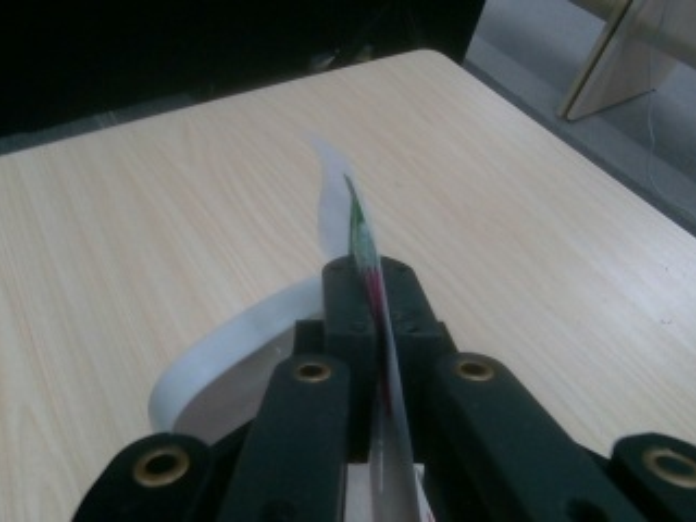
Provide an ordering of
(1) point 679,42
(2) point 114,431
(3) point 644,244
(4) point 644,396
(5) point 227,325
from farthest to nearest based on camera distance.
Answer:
(1) point 679,42 > (3) point 644,244 > (4) point 644,396 > (2) point 114,431 > (5) point 227,325

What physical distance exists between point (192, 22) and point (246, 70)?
0.174 meters

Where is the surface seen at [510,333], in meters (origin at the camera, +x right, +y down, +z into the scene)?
(0.116, 0.052, 0.348)

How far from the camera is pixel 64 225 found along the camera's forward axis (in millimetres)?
349

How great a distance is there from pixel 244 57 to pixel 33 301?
834mm

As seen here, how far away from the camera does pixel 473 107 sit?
1.714 feet

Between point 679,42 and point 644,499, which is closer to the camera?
point 644,499

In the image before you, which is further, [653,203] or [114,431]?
[653,203]

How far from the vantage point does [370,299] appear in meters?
0.090

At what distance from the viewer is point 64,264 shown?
0.328 m

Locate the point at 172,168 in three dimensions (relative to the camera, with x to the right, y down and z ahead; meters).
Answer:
(-0.152, -0.080, 0.402)

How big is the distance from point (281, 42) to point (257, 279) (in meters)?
0.843

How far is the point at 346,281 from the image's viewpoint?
0.099 m

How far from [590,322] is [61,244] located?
0.399 m

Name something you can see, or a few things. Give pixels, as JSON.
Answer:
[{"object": "thin seal film", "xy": [359, 246]}]

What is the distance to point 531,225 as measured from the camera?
0.421 m

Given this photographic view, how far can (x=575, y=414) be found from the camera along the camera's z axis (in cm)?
31.6

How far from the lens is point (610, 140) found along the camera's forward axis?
1.660 m
